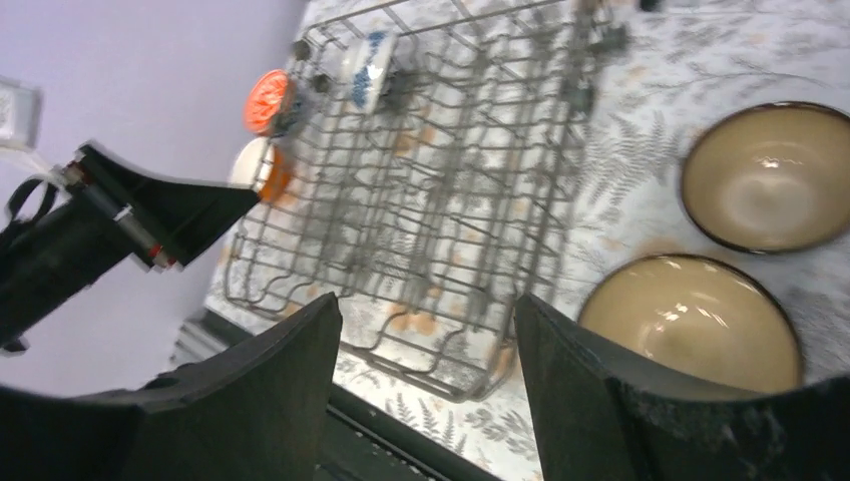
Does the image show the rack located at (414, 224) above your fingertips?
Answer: yes
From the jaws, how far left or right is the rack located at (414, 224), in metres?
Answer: 0.018 m to the left
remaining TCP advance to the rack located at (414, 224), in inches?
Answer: 11.5 in
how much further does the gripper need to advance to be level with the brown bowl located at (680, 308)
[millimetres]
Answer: 76 mm
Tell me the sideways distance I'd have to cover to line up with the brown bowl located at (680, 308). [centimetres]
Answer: 17.4 cm to the right
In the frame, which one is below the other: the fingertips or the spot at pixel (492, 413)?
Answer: the spot at pixel (492, 413)
